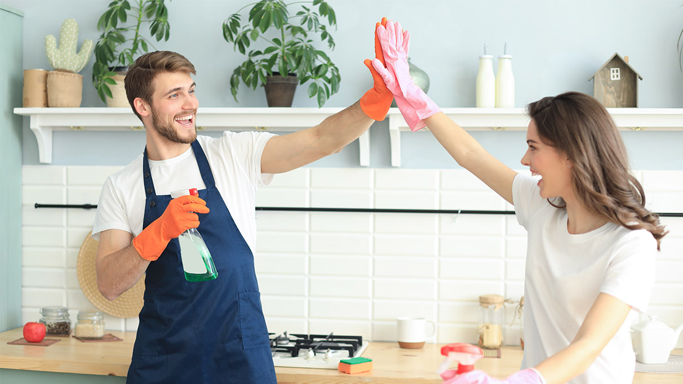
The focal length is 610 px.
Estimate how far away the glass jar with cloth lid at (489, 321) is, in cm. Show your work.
Edge pixels: (492, 294), (490, 349)
Real size ≈ 21.5 cm
Apparent size = √((492 − 490)² + (349 − 294)²) = 55 px
Distance from the camera = focal length × real size ÷ apparent size = 610 × 21.5 ÷ 55 = 238.5 cm
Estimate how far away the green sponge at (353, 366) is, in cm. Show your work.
Edge pixels: (337, 367), (372, 364)
Real size ≈ 11.8 cm
Apparent size = √((372 − 337)² + (367 − 364)²) = 35 px
Distance from the camera = focal length × real size ÷ apparent size = 610 × 11.8 ÷ 35 = 205.7 cm
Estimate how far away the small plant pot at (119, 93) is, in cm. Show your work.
Edge pixels: (114, 75), (120, 107)
Real size ≈ 13.5 cm
Apparent size = √((120 − 114)² + (107 − 75)²) = 33 px
Distance from the camera = focal length × real size ÷ apparent size = 610 × 13.5 ÷ 33 = 249.5 cm
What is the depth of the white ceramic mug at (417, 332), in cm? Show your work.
Edge pixels: (397, 332), (436, 332)
Real size ≈ 15.3 cm
Apparent size = 436 − 397 = 39 px
Distance from the camera = focal length × real size ÷ apparent size = 610 × 15.3 ÷ 39 = 239.3 cm
